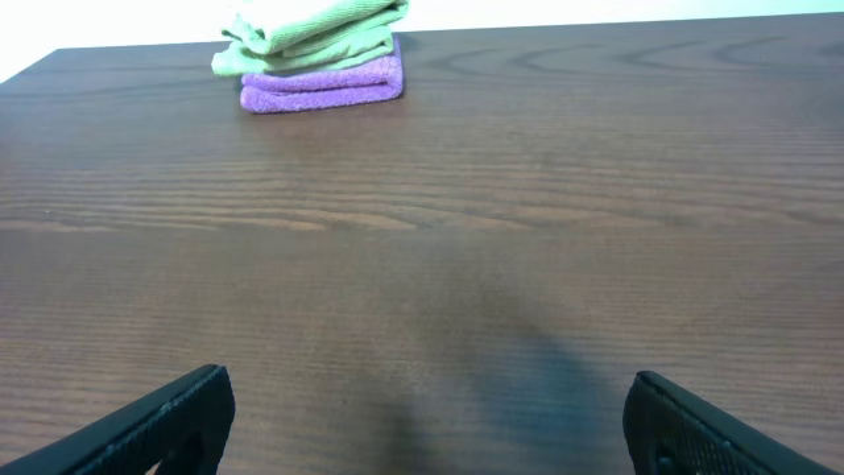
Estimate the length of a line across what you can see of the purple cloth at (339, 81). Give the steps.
Physical size ≈ 15.5 cm
Edge pixels: (241, 104), (402, 67)
Size in the image = √((402 - 241)² + (104 - 67)²) = 165 px
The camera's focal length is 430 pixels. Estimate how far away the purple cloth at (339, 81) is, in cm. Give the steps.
Depth = focal length × physical size / size in the image = 430 × 15.5 / 165 = 40.4 cm
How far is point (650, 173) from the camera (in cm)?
31.0
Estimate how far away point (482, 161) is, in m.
0.334
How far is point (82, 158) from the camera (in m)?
0.377
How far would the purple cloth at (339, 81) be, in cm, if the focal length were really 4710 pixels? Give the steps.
Depth = focal length × physical size / size in the image = 4710 × 15.5 / 165 = 442.5 cm
